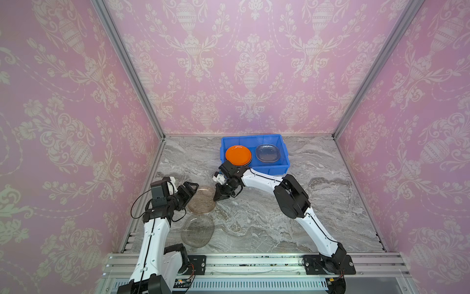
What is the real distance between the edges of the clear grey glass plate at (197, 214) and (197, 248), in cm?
14.8
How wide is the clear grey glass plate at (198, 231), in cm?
15.4
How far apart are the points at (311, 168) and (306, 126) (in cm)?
30.7
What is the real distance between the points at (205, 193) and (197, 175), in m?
0.12
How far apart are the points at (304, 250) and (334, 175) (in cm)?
46.7
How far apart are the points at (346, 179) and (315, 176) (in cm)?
16.7
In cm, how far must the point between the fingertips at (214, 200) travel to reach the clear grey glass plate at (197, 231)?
16.6
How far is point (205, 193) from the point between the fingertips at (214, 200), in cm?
6.9
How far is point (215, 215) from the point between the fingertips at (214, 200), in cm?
8.0
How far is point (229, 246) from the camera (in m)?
0.80
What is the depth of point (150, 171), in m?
1.12
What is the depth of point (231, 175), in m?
0.82
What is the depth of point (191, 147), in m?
1.18
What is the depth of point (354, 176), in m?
1.08
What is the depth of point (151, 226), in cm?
53.4
